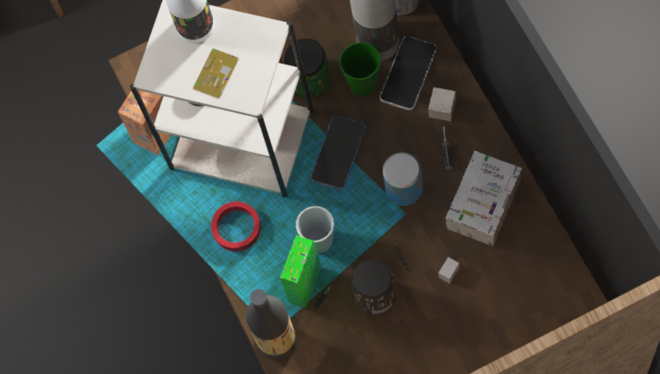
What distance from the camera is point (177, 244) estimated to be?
13.287 ft

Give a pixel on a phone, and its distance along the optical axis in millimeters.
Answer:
(408, 73), 3449 millimeters

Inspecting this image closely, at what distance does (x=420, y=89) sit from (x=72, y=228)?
108.0cm

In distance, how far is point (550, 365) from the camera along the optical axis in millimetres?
2804

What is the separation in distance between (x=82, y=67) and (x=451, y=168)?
125.2 centimetres

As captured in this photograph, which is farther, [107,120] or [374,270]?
[107,120]

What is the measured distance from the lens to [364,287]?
318.0 cm

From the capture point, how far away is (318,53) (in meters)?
3.367

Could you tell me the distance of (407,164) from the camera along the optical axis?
326.9cm

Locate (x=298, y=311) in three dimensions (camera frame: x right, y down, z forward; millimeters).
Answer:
(-62, 243, 3301)

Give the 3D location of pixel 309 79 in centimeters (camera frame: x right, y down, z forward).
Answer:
(-4.1, -21.4, 337.2)

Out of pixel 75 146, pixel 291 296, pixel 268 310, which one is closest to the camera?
pixel 268 310

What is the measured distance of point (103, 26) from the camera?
14.012 feet

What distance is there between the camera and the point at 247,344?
155.47 inches

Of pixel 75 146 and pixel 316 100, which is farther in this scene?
pixel 75 146

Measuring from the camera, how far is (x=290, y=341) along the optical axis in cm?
321.1

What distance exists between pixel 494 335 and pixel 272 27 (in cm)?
73.6

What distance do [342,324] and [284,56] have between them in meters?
0.589
